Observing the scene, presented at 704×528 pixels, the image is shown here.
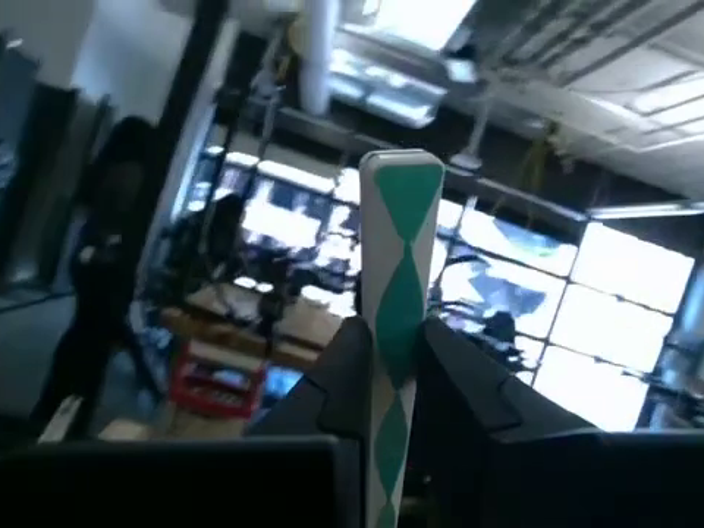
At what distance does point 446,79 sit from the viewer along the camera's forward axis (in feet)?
12.57

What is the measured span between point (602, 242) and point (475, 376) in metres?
5.25

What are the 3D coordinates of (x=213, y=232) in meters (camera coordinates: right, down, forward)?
(-0.602, -0.138, 2.080)

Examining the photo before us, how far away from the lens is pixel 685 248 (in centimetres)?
466.3

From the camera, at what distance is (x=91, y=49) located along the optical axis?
134.98 inches

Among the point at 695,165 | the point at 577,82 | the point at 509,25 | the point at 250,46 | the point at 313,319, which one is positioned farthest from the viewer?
the point at 695,165

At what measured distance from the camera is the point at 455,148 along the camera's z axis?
4.54 m

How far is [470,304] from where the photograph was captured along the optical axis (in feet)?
15.73

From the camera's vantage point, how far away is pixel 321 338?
187.0 cm

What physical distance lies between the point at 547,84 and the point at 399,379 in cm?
397.7

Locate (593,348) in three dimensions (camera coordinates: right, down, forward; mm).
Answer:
(2382, 831, 4682)

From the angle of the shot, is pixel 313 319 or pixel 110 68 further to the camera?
pixel 110 68

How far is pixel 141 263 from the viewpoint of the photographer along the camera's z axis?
2.209ft

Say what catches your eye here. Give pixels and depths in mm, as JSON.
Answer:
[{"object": "flat green-and-white patterned utensil", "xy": [401, 220], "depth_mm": 94}]

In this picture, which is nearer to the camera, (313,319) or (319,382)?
(319,382)

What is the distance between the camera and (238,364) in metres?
0.62

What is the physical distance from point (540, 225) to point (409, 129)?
161.5 cm

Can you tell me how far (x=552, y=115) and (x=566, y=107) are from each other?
174 mm
